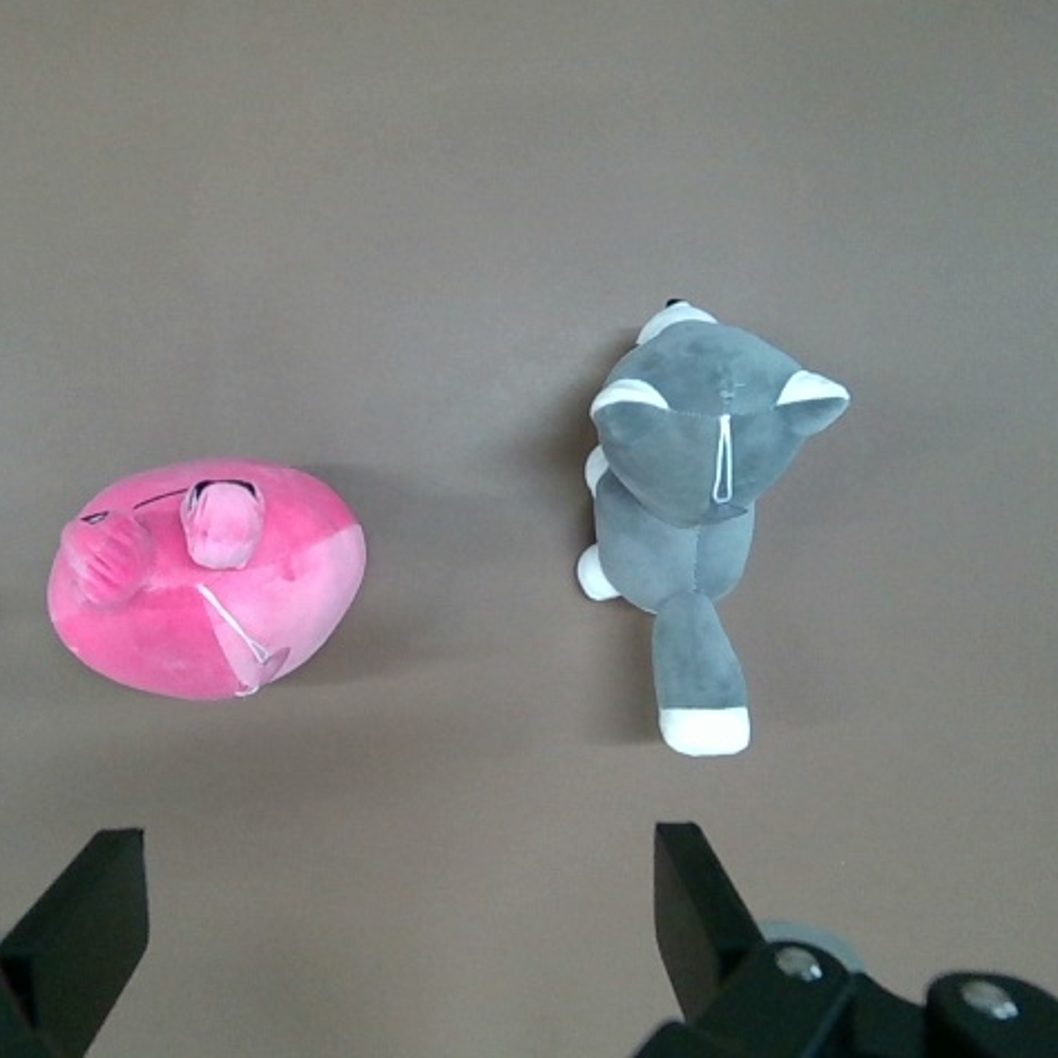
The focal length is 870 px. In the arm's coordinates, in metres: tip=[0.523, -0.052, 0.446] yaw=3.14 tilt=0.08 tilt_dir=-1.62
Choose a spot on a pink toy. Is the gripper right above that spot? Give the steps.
Pink toy: pixel (208, 572)
Going straight down, the gripper lands at: (435, 589)
Gap right in the image ≈ -0.117 m
Gap up in the image ≈ 0.027 m
Image right, in the arm's axes = (cos(yaw), sin(yaw)) = (cos(3.14), sin(3.14)) = (-1.000, 0.002)
Image up, in the arm's axes = (-sin(yaw), cos(yaw)) = (-0.002, -1.000)
Move = gap right × image right + gap up × image up = -0.117 × (-1.000, 0.002) + 0.027 × (-0.002, -1.000) = (0.117, -0.027) m
New position = tip + move = (0.523, -0.052) + (0.117, -0.027) = (0.640, -0.079) m
Length of the move = √(0.117² + (-0.027)²) = 0.120 m
Lined up (within 0.02 m)? 0.120 ≥ 0.02, so no
